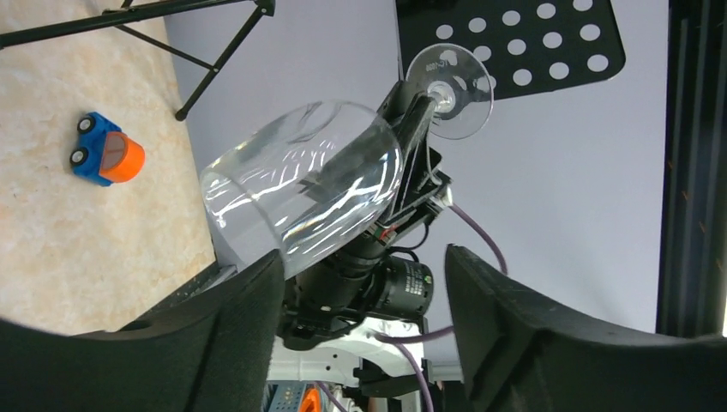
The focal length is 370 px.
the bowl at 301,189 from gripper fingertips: 2 inches
